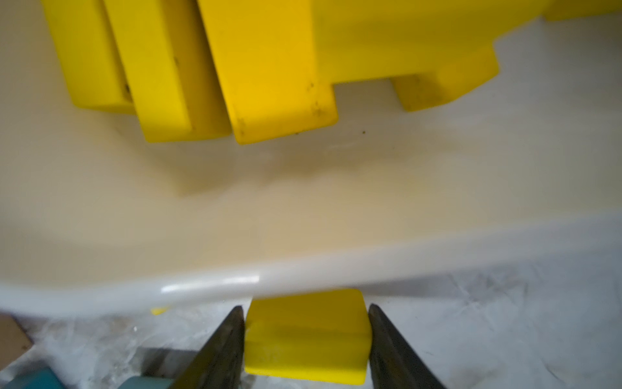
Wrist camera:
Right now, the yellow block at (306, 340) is 0.6 inches from the gripper tips.
